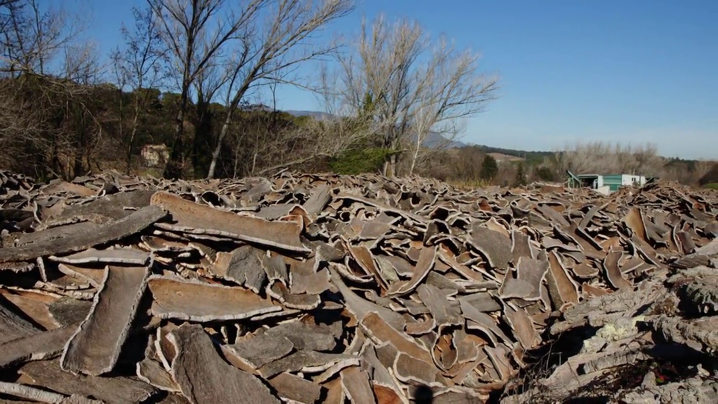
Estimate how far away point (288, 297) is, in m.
2.512
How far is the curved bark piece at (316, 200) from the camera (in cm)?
423.8
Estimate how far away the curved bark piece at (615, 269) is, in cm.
384.2
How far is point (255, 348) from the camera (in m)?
2.287
